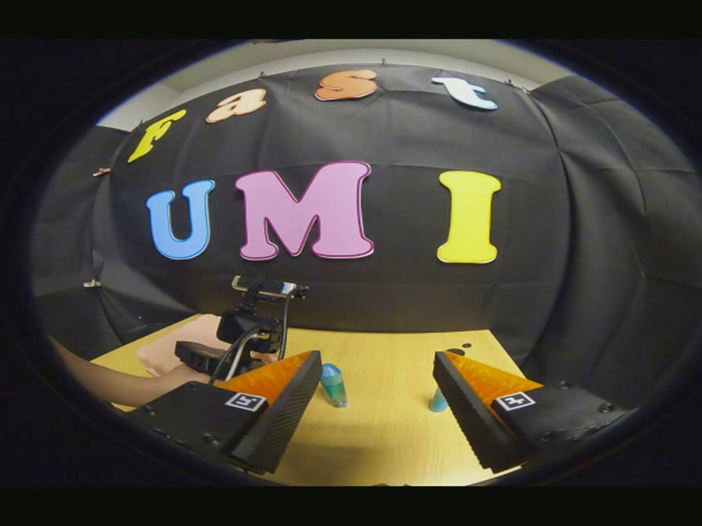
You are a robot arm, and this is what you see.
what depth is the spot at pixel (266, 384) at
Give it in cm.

The depth is 9.6 cm.

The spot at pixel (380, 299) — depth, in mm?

That's 618 mm.

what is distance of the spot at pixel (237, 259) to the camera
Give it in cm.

It's roughly 62.9 cm from the lens.

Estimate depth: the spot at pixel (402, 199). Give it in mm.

548 mm from the camera.

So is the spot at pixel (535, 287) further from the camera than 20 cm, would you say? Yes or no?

Yes

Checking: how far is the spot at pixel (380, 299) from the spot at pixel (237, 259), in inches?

I get 17.1 in.

